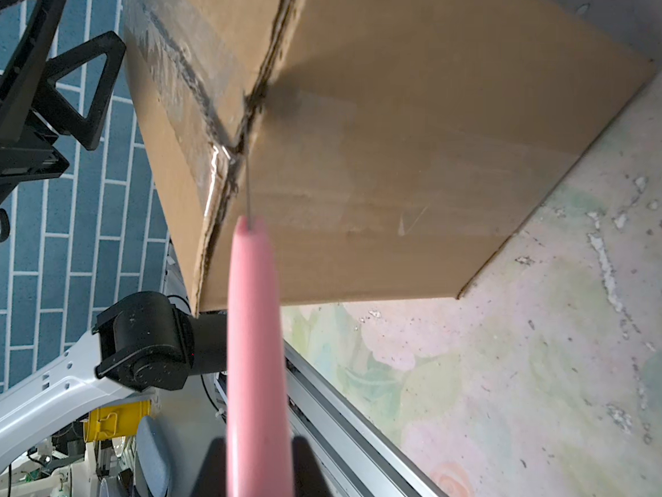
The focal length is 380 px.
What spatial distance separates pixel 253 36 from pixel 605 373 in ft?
0.655

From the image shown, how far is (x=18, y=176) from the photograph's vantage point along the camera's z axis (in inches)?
7.01

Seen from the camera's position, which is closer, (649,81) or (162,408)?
(649,81)

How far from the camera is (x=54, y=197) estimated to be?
538mm

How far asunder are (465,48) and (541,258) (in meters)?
0.129

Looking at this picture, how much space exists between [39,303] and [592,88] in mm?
717

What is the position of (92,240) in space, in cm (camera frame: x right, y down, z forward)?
(-40.6, -1.1, 59.2)

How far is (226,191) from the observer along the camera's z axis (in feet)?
0.363

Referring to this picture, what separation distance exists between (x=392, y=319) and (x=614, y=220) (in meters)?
0.135

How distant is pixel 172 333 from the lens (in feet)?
1.160

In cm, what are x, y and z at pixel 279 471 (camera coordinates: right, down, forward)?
(-1.0, 3.7, 6.9)

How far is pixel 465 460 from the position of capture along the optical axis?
9.67 inches

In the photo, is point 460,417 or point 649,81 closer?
point 649,81

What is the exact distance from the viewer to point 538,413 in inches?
8.62

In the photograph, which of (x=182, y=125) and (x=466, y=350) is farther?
(x=466, y=350)

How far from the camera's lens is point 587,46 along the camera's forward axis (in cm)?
15.4

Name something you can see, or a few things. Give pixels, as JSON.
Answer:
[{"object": "pink knife", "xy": [254, 341]}]

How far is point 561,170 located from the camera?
0.205 metres
